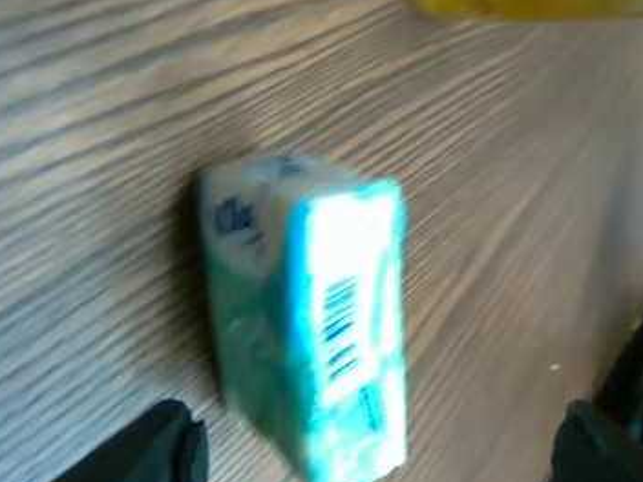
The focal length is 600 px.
The slim teal box: how long? Answer in mm. 71 millimetres
